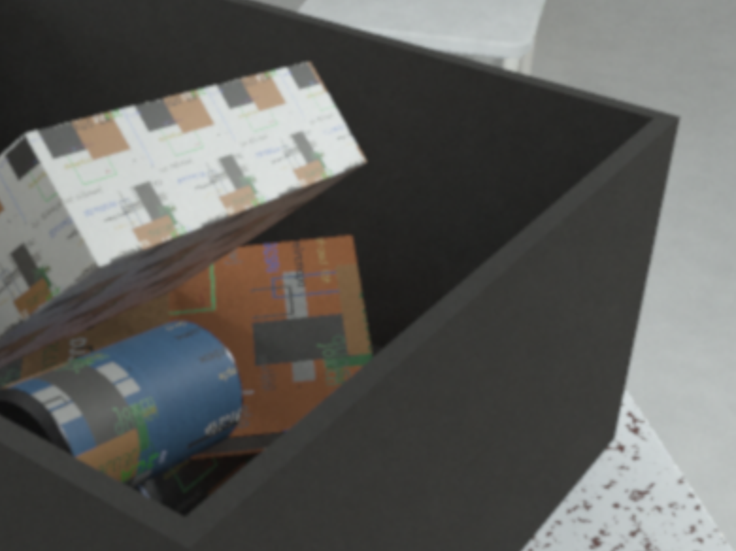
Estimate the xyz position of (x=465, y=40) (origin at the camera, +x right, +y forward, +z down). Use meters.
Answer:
(0.172, 2.260, -0.418)

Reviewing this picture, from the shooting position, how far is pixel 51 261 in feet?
1.581

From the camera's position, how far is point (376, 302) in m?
0.843

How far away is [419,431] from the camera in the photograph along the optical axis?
51.7 cm

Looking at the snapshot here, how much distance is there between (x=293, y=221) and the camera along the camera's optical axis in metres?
0.854

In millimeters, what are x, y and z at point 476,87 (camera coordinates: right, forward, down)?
(62, 726, -107)

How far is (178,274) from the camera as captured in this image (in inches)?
25.75

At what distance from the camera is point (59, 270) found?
1.578ft

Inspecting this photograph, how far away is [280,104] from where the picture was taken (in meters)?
0.600

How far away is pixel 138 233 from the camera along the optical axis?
1.618ft

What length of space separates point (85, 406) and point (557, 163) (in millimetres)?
318

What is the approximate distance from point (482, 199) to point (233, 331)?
0.570 ft
